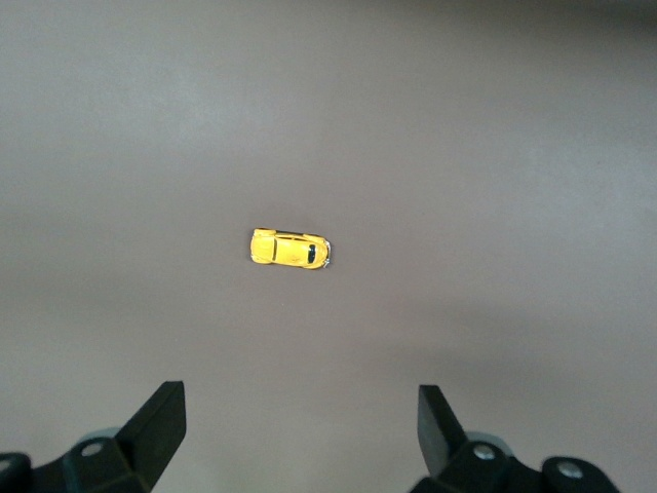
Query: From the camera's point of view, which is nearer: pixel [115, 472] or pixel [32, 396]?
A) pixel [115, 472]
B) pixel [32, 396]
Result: A
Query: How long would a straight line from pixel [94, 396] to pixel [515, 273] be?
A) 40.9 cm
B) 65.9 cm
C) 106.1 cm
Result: B
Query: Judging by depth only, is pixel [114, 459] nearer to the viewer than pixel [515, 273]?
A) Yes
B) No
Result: A
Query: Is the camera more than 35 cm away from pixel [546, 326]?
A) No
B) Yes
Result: B
